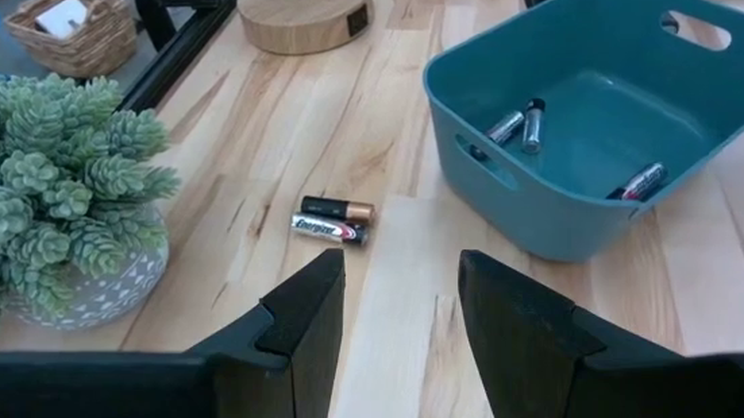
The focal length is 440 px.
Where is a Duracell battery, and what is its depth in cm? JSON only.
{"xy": [328, 208], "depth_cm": 28.7}
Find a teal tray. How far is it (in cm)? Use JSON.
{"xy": [652, 97], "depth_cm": 33.0}
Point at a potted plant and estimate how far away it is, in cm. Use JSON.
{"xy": [50, 248], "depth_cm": 18.2}
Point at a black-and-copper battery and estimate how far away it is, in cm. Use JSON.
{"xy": [515, 117], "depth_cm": 32.1}
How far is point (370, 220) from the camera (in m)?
0.284
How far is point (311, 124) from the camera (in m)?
0.360
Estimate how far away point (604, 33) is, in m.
0.333
